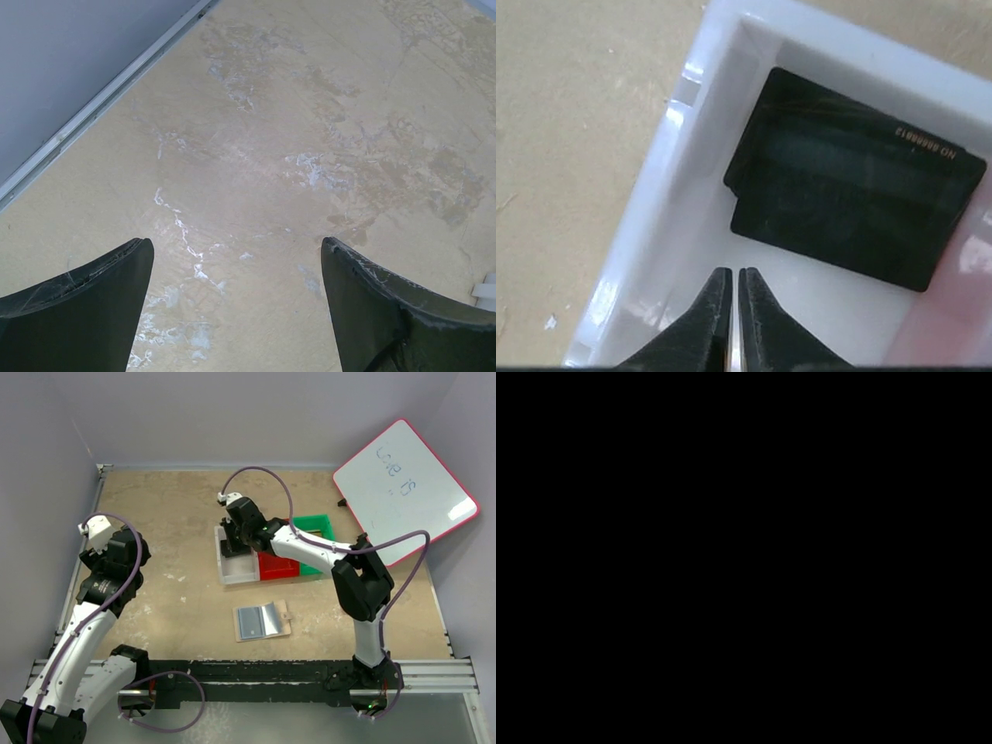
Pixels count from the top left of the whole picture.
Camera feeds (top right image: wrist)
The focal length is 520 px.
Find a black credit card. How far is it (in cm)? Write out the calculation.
Location: (854, 196)
Edges: (740, 142), (952, 234)
Size in the image = √((952 - 740)² + (234 - 142)²) = 231 px
Physical size ≈ 9.4 cm
Distance from the camera = focal length × physical size / size in the image = 520 × 9.4 / 231 = 21.2 cm
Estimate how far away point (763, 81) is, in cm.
21.0
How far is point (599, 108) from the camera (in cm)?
23.6
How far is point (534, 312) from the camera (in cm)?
25.4
